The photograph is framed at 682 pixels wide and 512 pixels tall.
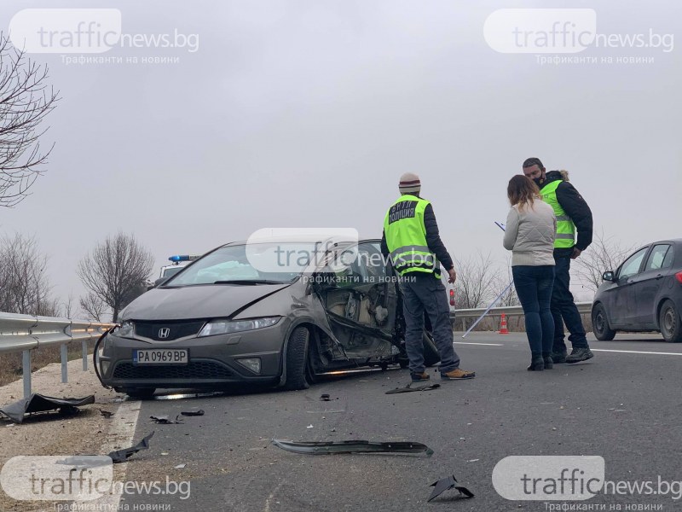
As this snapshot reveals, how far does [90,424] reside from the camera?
6418 mm

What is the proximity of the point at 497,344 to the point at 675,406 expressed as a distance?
8.99m

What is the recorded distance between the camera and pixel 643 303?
13.5 meters

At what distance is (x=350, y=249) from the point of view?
30.9 ft

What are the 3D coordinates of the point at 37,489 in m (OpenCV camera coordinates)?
(-1.37, 1.05, 4.06)

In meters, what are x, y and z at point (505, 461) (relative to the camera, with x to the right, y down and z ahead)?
(0.79, 0.98, 4.28)

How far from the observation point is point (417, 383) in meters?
7.89

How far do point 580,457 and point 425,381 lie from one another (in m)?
3.86

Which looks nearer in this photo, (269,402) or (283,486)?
(283,486)

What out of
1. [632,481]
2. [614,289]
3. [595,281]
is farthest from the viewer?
[595,281]

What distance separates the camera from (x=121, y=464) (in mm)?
4645

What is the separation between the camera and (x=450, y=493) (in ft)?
12.2

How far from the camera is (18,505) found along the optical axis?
3770mm

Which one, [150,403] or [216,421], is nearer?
[216,421]

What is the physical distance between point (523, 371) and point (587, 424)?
3.52 meters

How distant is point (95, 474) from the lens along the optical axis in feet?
14.3

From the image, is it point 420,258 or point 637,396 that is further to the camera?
point 420,258

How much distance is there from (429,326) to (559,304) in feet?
5.04

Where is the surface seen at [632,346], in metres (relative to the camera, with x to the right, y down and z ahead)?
(3.98, 1.23, 12.27)

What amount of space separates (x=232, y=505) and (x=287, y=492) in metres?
0.29

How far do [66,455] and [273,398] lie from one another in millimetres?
2820

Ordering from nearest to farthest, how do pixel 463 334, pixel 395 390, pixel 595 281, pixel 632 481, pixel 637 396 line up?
pixel 632 481 → pixel 637 396 → pixel 395 390 → pixel 463 334 → pixel 595 281

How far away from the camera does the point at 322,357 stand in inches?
338
